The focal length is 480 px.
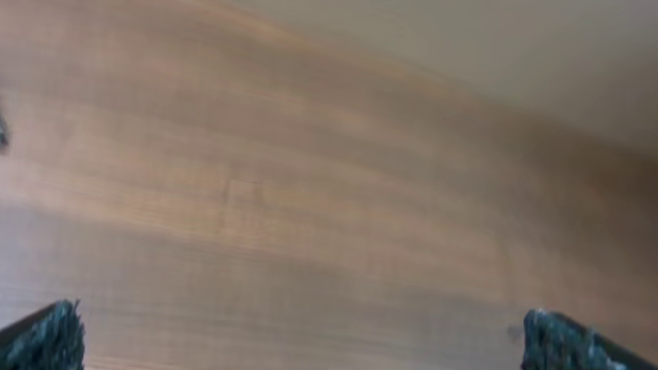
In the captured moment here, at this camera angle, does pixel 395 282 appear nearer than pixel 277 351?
No

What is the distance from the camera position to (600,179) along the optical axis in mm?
836

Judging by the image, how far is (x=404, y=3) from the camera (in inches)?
26.94

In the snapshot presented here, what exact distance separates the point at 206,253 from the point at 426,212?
0.939 feet

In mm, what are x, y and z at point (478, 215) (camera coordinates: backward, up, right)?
(-643, -40, 200)

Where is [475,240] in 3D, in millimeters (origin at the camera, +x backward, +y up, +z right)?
(-614, -70, 187)

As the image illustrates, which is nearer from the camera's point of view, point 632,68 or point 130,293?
point 130,293

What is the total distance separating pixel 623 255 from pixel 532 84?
1.004 ft

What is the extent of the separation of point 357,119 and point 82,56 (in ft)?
1.128

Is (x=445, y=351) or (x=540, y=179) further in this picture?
(x=540, y=179)

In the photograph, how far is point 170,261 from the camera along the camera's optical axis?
426 mm

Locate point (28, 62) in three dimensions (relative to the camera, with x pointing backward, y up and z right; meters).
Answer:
(-0.471, 0.127, -0.311)

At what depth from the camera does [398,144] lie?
0.652 m

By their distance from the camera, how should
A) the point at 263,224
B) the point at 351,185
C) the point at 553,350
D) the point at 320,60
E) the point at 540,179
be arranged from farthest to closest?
the point at 540,179 > the point at 320,60 > the point at 351,185 > the point at 263,224 > the point at 553,350

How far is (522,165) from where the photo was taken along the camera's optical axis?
753 mm

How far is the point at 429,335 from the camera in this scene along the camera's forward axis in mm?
505

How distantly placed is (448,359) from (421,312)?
0.171 feet

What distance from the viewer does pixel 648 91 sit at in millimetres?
826

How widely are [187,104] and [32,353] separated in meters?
0.482

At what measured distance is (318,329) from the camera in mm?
453

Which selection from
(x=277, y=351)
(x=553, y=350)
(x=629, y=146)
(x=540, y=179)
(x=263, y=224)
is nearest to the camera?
(x=553, y=350)

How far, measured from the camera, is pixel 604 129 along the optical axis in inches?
35.62

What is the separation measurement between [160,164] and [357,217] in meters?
0.224
